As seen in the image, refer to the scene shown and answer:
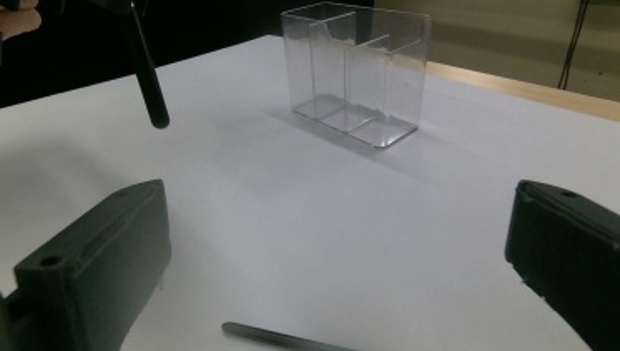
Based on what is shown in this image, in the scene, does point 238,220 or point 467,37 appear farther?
point 467,37

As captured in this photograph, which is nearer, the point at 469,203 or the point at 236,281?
the point at 236,281

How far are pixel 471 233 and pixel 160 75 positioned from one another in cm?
46.9

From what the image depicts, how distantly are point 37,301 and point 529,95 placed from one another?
1.631 ft

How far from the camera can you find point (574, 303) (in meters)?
0.071

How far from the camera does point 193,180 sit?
0.971 feet

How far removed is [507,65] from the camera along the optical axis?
1360mm

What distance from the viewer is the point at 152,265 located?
0.261 feet

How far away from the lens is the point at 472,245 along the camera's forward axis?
0.219 m

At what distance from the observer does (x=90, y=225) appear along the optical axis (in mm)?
66

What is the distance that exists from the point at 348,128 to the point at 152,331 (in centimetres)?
22.3

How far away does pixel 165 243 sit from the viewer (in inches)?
3.38

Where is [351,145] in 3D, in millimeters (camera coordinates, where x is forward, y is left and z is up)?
(324, -37, 27)

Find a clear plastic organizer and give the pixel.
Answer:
(359, 70)

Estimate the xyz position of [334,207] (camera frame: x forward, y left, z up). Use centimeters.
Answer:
(25.7, -1.8, -2.2)

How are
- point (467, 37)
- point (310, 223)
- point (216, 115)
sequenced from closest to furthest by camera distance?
point (310, 223) → point (216, 115) → point (467, 37)

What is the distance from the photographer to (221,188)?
28.5cm

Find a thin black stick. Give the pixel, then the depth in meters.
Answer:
(319, 348), 0.173 meters

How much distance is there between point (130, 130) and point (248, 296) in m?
0.265
